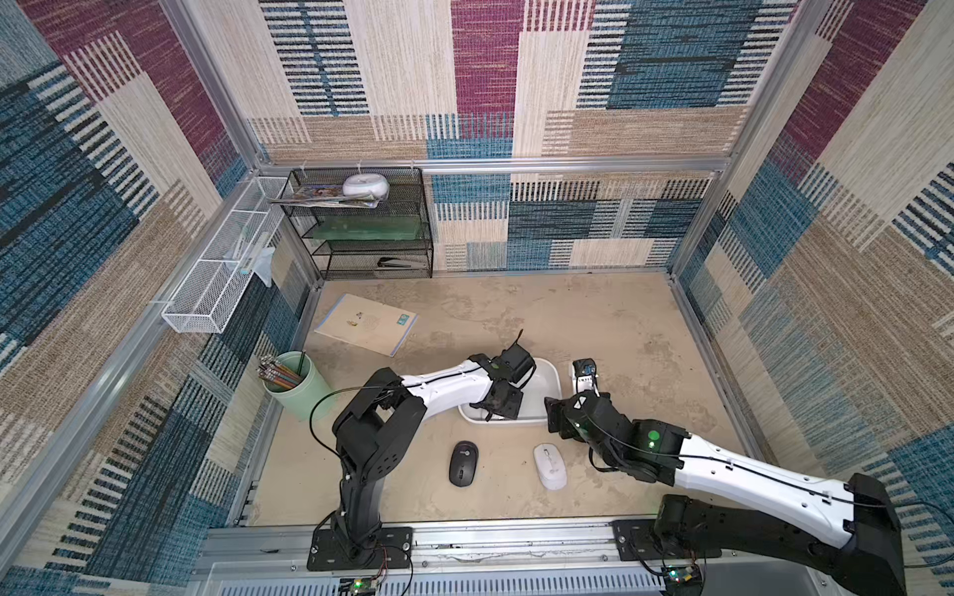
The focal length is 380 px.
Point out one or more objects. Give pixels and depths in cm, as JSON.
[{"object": "white flat mouse", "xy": [550, 465], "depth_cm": 82.2}, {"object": "beige booklet", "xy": [367, 324], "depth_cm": 110.2}]
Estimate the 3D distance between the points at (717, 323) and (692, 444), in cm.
67.3
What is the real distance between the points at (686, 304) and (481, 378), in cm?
87.5
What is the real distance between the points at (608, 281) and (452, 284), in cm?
50.2
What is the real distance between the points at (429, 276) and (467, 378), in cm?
55.0
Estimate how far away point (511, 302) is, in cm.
116.4
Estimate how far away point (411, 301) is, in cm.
116.8
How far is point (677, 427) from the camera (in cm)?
54.7
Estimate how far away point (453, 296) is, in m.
1.17
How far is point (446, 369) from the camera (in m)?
0.62
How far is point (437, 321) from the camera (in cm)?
111.8
